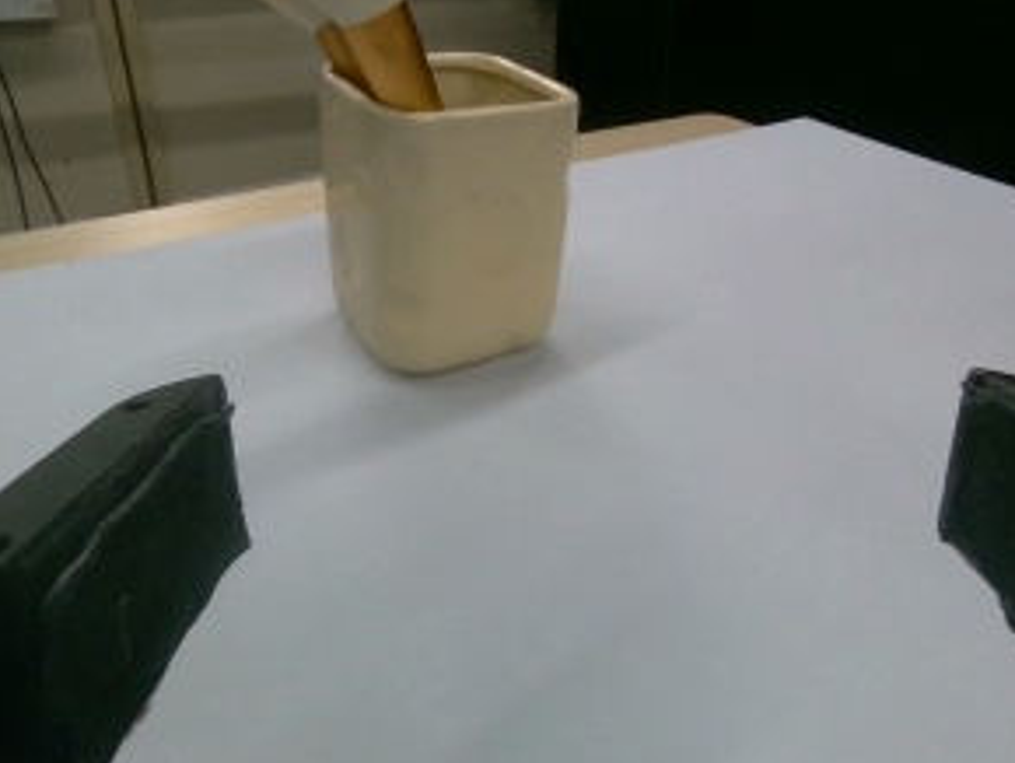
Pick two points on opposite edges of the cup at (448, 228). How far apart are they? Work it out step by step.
Physical size ≈ 13.4 cm
Opposite edges: (448, 54), (448, 369)
Apparent size = 369 − 54 = 315 px
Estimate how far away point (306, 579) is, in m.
0.22
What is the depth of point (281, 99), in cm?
151.0
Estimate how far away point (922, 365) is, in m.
0.35
